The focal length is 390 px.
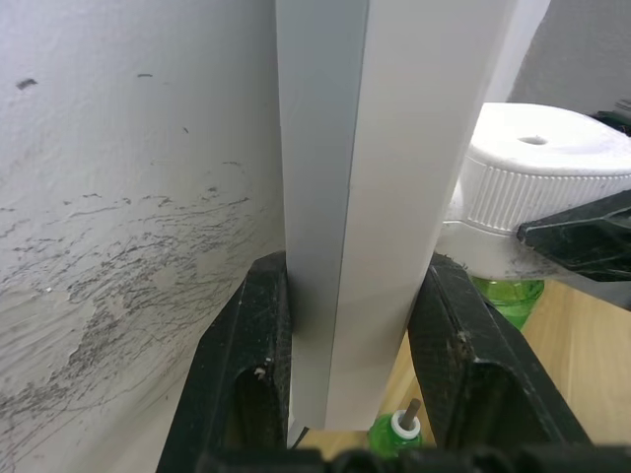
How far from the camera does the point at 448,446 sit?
0.067 m

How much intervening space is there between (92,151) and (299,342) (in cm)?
5.8

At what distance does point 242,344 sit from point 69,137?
45 millimetres

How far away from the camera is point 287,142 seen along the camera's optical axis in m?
0.063

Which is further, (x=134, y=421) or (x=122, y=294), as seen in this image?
(x=134, y=421)

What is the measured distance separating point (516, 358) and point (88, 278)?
82 millimetres

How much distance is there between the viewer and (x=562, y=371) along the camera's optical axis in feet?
1.312

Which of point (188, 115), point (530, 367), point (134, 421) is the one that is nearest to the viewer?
point (530, 367)

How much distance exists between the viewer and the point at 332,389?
10.1cm

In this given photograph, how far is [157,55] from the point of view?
71 millimetres

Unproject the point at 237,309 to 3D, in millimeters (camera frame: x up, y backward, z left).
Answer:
(-14, -72, 14)

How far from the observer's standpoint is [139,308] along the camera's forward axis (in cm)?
9.8

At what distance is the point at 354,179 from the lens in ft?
0.203

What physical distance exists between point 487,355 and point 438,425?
1.9 centimetres

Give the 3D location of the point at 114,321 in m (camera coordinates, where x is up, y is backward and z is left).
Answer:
(-0.021, -0.093, 0.048)

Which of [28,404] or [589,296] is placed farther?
[589,296]

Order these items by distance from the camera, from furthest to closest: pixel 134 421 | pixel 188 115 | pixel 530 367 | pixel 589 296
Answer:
pixel 589 296, pixel 134 421, pixel 188 115, pixel 530 367

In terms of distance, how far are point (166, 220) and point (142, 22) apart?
41 millimetres

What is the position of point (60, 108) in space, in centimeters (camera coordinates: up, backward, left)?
(2.0, -6.2, 4.1)

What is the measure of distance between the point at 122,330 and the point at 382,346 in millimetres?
63

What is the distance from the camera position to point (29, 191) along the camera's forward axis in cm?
6.3

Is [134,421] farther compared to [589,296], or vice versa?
[589,296]

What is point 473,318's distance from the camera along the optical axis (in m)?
0.065
